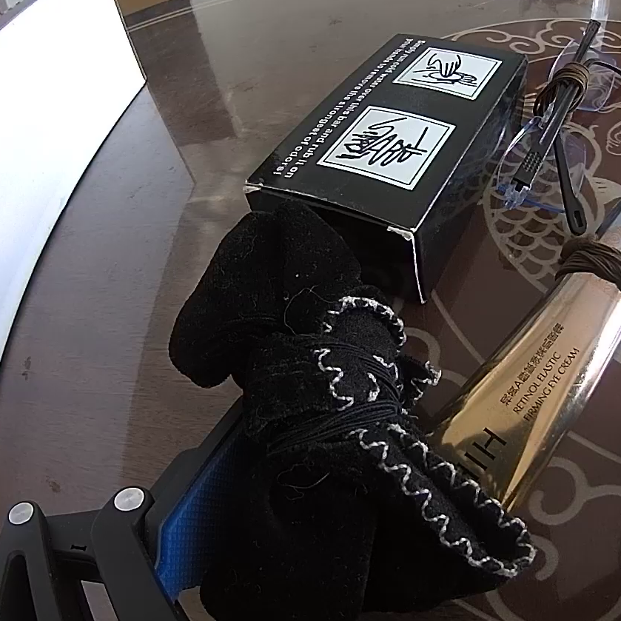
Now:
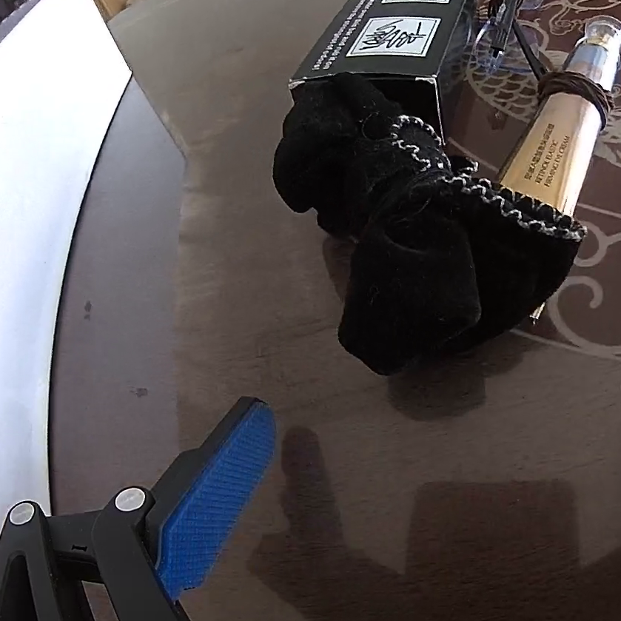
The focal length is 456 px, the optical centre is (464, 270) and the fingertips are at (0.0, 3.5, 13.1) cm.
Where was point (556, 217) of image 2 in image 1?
[501, 524]
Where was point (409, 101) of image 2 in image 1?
[385, 245]
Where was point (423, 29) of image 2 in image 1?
[425, 141]
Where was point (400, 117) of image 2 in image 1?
[344, 297]
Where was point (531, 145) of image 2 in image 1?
[523, 354]
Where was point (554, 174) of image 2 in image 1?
[541, 405]
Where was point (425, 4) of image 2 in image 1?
[445, 97]
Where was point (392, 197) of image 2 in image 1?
[291, 442]
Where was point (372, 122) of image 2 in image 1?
[300, 304]
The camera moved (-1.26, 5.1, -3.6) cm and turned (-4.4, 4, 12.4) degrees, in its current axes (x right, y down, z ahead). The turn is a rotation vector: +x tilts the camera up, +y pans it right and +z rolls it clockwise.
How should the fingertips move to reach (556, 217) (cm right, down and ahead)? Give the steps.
Same point in image 1: (501, 524)
Lens distortion: too large to triangulate
Depth by eye ≈ 11.3 cm
Right of the camera = (x - centre x) × depth / focal length = (556 - 464) × 11.3 / 456 = 2.3 cm
Down from the camera = (y - centre y) × depth / focal length = (217 - 270) × 11.3 / 456 = -1.3 cm
Offset = (right, down, depth) - fingertips = (2.3, -1.3, 11.3) - (0.0, 3.5, 13.1) = (2.3, -4.8, -1.8) cm
Between the fingers? no
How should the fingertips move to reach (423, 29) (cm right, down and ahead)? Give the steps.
Same point in image 1: (425, 141)
Lens distortion: too large to triangulate
Depth by eye ≈ 16.0 cm
Right of the camera ≈ -1.6 cm
Down from the camera ≈ -9.4 cm
Offset = (right, down, depth) - fingertips = (-1.6, -9.4, 16.0) - (0.0, 3.5, 13.1) = (-1.6, -12.9, 2.9) cm
Between the fingers? no
